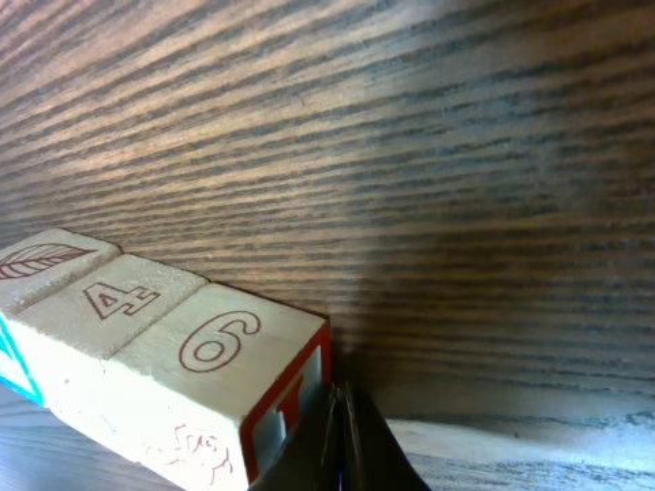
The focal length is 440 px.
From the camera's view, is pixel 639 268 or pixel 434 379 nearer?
pixel 639 268

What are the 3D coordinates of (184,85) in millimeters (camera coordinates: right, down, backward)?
(-26, -29, -81)

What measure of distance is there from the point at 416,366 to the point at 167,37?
0.247 feet

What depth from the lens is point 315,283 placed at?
8.8 centimetres

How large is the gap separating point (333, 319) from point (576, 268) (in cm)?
4.6

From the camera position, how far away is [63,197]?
118mm

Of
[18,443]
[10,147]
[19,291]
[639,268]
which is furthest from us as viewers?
[18,443]

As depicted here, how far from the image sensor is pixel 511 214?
0.063m

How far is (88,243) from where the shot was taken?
11.8 cm

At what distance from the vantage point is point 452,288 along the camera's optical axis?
0.240ft

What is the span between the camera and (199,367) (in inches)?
3.16

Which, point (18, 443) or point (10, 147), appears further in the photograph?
point (18, 443)

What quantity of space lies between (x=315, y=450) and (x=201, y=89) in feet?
0.208

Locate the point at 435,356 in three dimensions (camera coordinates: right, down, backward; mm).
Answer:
(20, 21, -81)

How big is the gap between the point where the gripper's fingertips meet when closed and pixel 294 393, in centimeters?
1.6

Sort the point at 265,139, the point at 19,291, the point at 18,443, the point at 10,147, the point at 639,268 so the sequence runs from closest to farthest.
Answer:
the point at 639,268, the point at 265,139, the point at 19,291, the point at 10,147, the point at 18,443

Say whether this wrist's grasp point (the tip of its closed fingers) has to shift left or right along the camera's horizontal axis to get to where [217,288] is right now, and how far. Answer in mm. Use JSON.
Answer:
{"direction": "left", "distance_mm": 27}

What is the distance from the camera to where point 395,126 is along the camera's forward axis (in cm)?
6.5

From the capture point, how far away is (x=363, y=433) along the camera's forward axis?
0.069 metres

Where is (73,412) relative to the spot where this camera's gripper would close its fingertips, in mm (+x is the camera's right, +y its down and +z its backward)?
(-59, 3, -5)

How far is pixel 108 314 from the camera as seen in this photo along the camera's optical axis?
0.094 metres

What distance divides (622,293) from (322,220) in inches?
1.88

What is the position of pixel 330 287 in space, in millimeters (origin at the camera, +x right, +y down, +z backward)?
(1, 8, -86)

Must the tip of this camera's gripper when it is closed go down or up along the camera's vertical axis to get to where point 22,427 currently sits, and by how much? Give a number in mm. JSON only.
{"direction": "down", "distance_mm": 66}

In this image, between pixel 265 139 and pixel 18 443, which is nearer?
pixel 265 139

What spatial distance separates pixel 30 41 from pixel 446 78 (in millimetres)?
91
